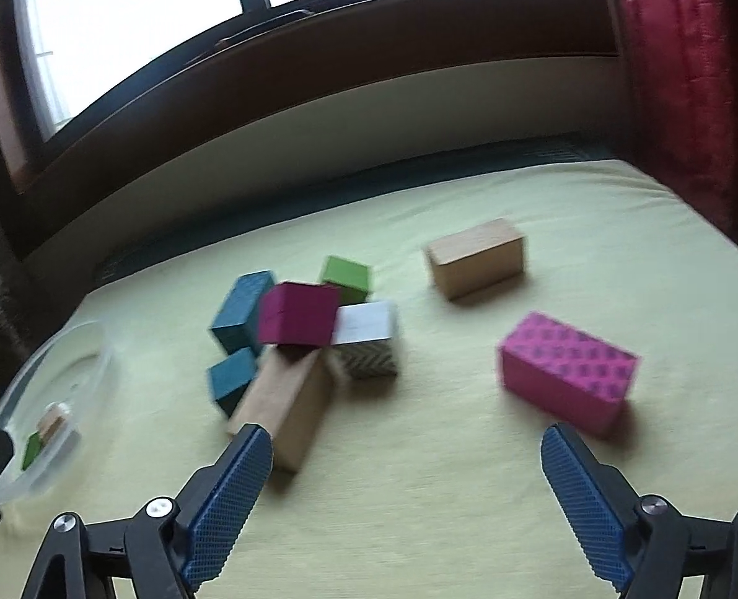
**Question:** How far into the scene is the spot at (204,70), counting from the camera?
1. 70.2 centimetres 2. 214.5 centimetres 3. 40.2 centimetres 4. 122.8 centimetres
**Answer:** 3

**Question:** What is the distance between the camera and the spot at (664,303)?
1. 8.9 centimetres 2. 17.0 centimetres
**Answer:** 2

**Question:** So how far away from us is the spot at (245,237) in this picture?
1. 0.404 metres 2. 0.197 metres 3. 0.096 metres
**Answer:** 1

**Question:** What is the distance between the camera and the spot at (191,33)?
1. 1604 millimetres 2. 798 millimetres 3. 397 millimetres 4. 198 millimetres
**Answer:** 3

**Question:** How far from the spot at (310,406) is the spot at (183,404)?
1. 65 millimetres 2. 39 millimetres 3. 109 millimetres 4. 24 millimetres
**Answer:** 3

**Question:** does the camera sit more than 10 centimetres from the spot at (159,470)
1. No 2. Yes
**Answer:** 2

